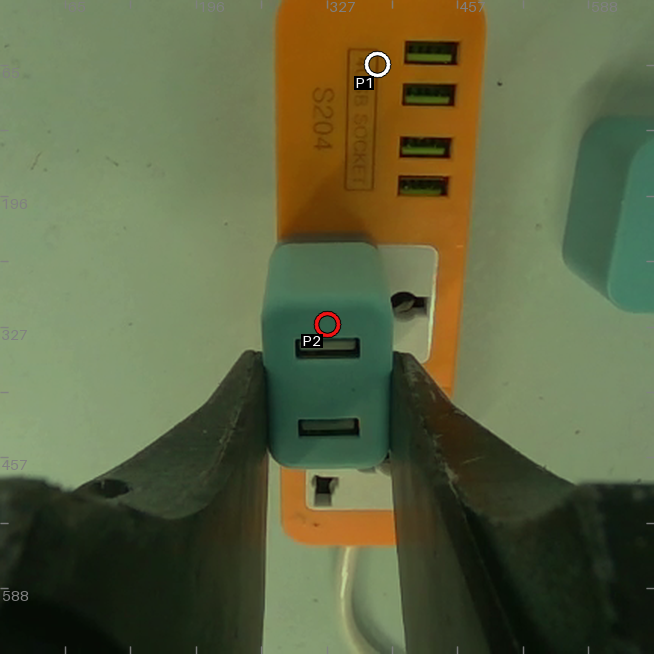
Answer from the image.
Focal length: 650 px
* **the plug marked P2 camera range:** 12.4 centimetres
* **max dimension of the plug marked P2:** 5.0 centimetres
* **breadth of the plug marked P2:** 2.5 centimetres
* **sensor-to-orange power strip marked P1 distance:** 14.9 centimetres
